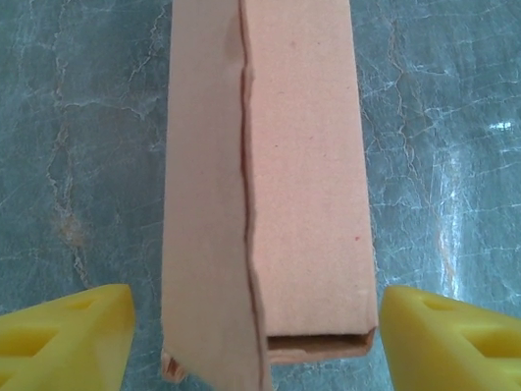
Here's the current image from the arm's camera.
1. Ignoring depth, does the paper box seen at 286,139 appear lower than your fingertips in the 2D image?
No.
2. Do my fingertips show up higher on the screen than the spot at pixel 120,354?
Yes.
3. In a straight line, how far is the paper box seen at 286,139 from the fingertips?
4.0 centimeters.
